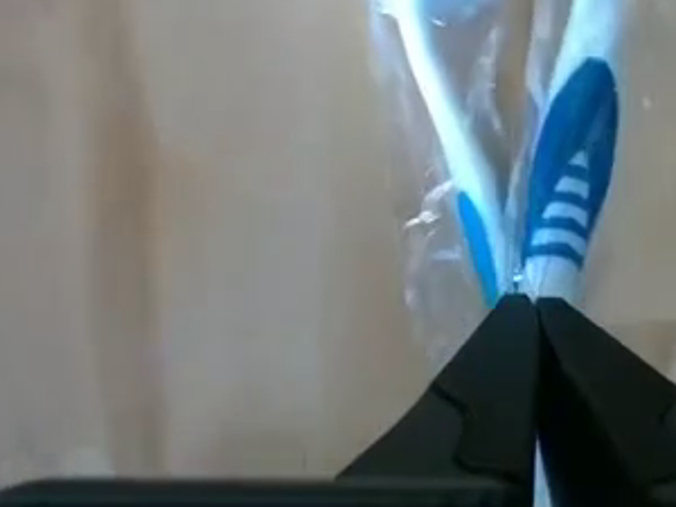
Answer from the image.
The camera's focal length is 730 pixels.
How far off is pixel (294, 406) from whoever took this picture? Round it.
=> 0.16 m.
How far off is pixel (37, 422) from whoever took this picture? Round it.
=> 0.16 m.
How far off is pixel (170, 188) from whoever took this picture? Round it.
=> 0.15 m.
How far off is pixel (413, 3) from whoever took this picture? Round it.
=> 0.14 m.
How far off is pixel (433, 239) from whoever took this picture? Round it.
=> 0.15 m.
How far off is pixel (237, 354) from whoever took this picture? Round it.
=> 0.16 m.
